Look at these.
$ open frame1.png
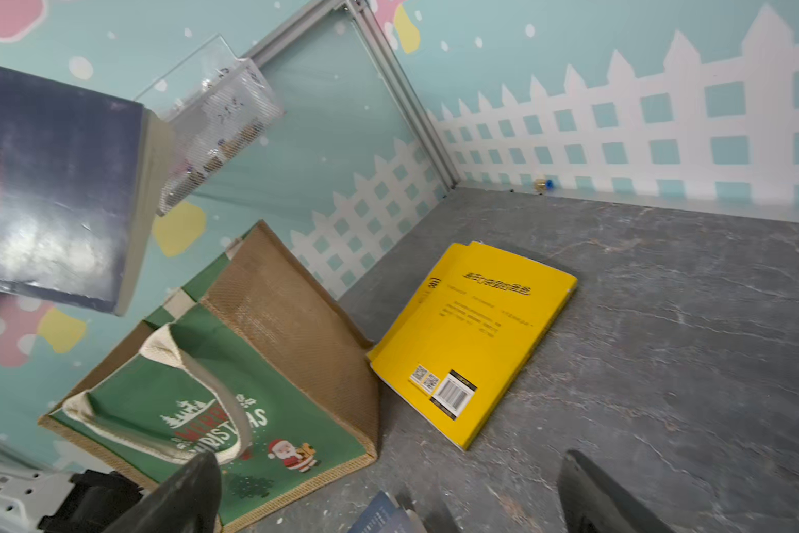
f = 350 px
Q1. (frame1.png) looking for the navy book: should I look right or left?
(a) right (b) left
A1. b

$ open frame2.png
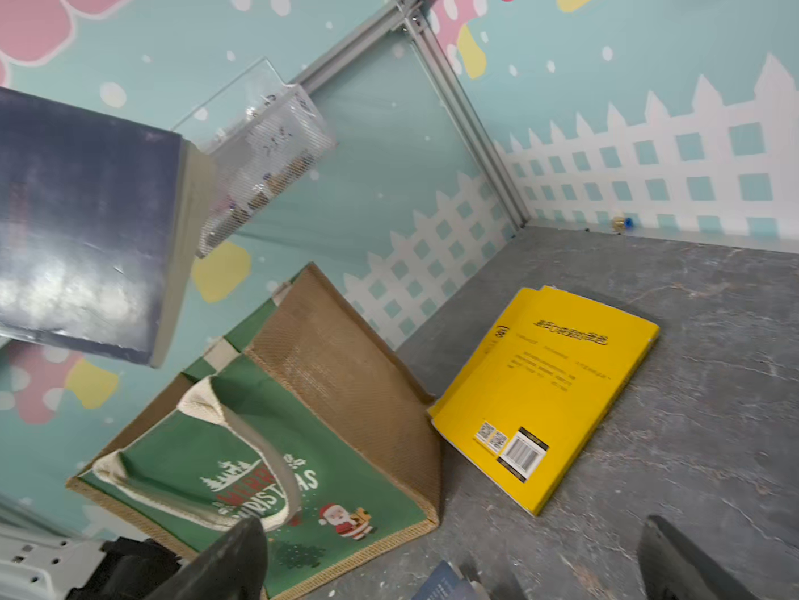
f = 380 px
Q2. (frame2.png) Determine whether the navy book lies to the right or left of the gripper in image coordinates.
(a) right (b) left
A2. b

